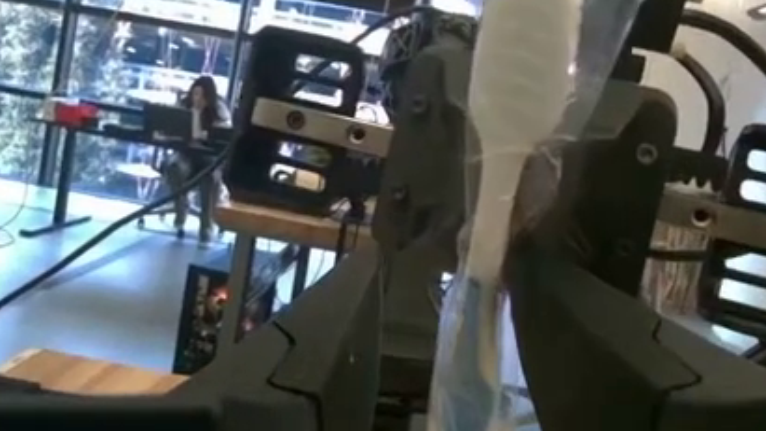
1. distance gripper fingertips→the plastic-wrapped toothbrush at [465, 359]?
Straight-line range from the fingertips to the plastic-wrapped toothbrush at [465, 359]: 2 centimeters.
